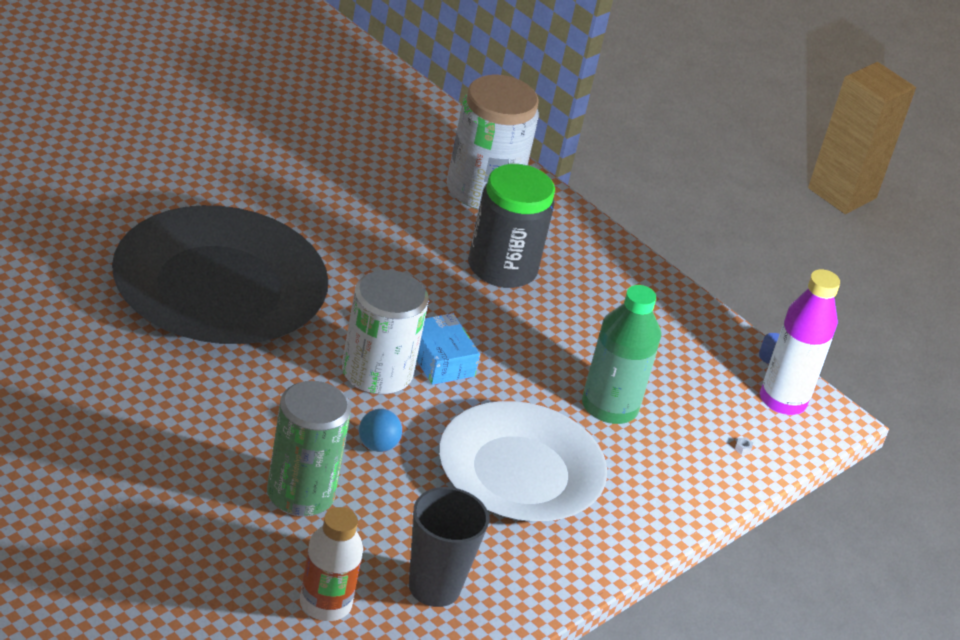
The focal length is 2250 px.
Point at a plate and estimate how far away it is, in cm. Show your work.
Position in the image: (523, 460)
Endpoints: (441, 440), (605, 481)
Size in pixels = √((605 - 441)² + (481 - 440)²) = 169 px
Real size ≈ 16.7 cm
Depth = focal length × real size / size in pixels = 2250 × 16.7 / 169 = 222.3 cm
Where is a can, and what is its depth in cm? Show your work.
Position in the image: (384, 331)
Endpoints: (372, 392), (396, 271)
Size in pixels = √((396 - 372)² + (392 - 271)²) = 123 px
Real size ≈ 12.5 cm
Depth = focal length × real size / size in pixels = 2250 × 12.5 / 123 = 228.7 cm
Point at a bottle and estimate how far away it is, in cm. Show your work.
Position in the image: (332, 566)
Endpoints: (306, 559), (358, 568)
Size in pixels = √((358 - 306)² + (568 - 559)²) = 53 px
Real size ≈ 4.7 cm
Depth = focal length × real size / size in pixels = 2250 × 4.7 / 53 = 199.5 cm
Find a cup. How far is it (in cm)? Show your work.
Position in the image: (444, 543)
Endpoints: (445, 605), (452, 487)
Size in pixels = √((452 - 445)² + (605 - 487)²) = 118 px
Real size ≈ 11.0 cm
Depth = focal length × real size / size in pixels = 2250 × 11.0 / 118 = 209.7 cm
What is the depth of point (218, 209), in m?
2.44
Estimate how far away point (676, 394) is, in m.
2.37
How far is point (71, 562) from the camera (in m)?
2.04
